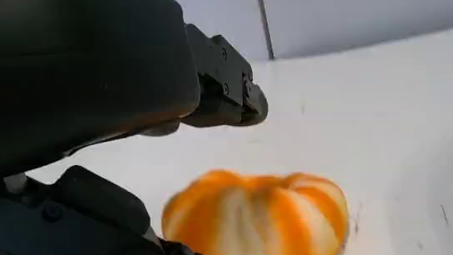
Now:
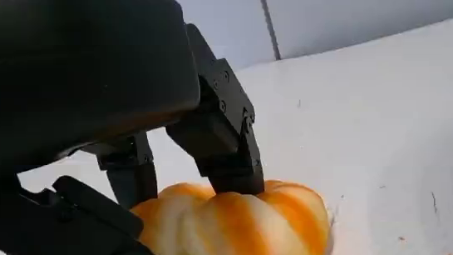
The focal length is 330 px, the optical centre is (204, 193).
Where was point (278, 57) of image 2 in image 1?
[272, 57]
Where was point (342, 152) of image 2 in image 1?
[352, 161]
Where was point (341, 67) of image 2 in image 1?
[336, 71]
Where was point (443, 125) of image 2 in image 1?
[441, 137]
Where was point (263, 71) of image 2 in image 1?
[258, 70]
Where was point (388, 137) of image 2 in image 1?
[393, 147]
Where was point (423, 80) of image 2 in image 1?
[417, 90]
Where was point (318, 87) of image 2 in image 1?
[318, 91]
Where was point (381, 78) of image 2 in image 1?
[378, 86]
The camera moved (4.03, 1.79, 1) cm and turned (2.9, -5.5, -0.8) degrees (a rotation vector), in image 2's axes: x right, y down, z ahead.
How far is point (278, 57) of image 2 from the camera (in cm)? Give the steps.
Match in image 1: (272, 57)
Lens distortion: small
With the camera's turn undone = (272, 57) rotated by (-2.9, 5.5, 0.8) degrees = (306, 74)
Shift in x = 306 - 278 = 28 px
Pixels from centre = 306 - 204 = 102 px
Depth = (focal length * move right - pixels from centre * move ahead) / shift = (330 * 4.03 - 102 * 1) / 28 = (1329.9 - 102) / 28 = 1227.9 / 28 = 43.9 cm
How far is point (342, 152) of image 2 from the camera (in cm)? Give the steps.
Match in image 1: (352, 161)
Lens distortion: small
With the camera's turn undone = (352, 161) rotated by (-2.9, 5.5, 0.8) degrees = (392, 179)
Shift in x = 392 - 342 = 50 px
Pixels from centre = 392 - 204 = 188 px
Depth = (focal length * move right - pixels from centre * move ahead) / shift = (330 * 4.03 - 188 * 1) / 50 = (1329.9 - 188) / 50 = 1141.9 / 50 = 22.8 cm
